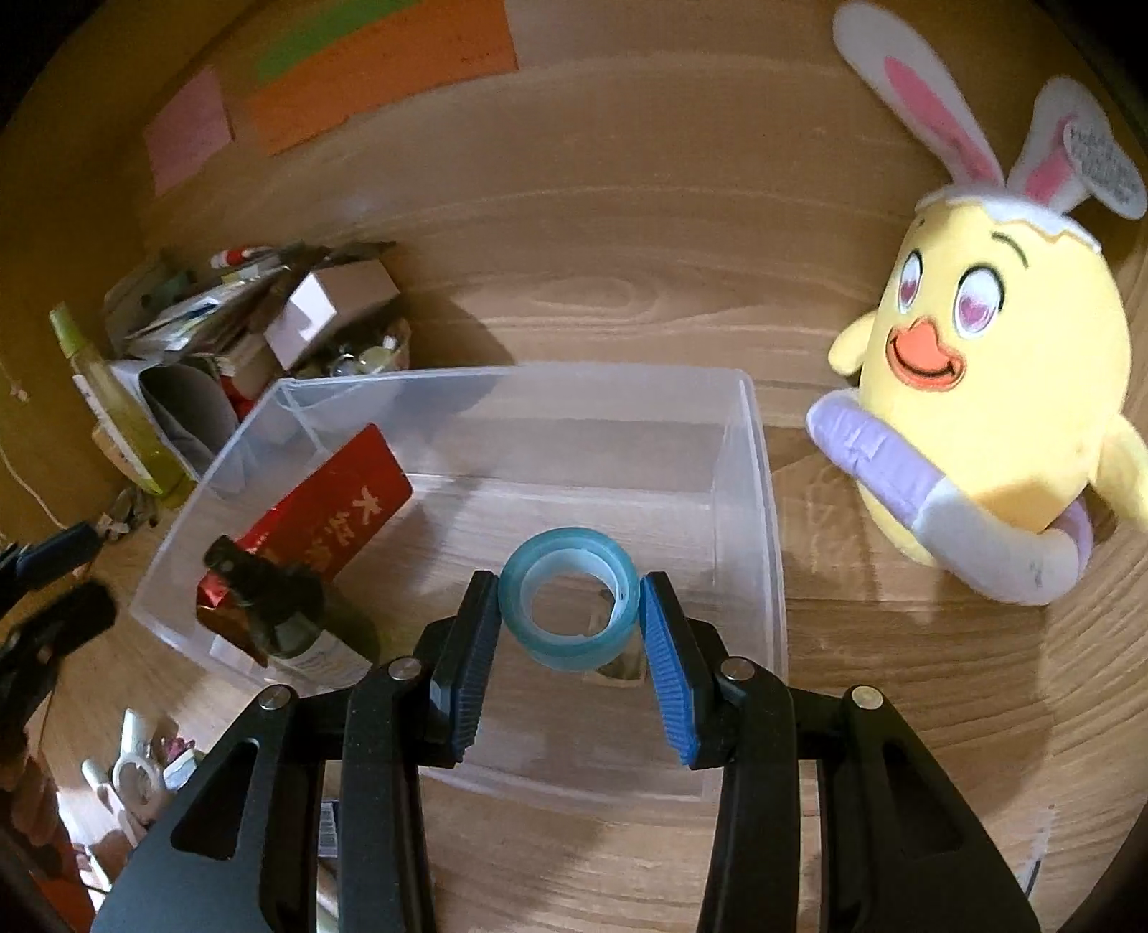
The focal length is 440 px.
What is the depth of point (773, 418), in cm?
25.6
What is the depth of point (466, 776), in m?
0.146
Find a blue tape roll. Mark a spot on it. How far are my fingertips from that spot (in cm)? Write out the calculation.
Where the fingertips would meet: pixel (569, 597), depth ≈ 12.9 cm
Blue tape roll: pixel (556, 552), depth ≈ 12.7 cm
Ahead = object depth - fingertip depth = 12.7 - 12.9 = -0.2 cm
Right of the fingertips ≈ -0.4 cm
Down from the fingertips ≈ -1.4 cm
Straight-line distance = √(ahead² + right² + down²) = √((-0.2)² + (-0.4)² + (-1.4)²) = 1.5 cm
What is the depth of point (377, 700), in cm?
6.8
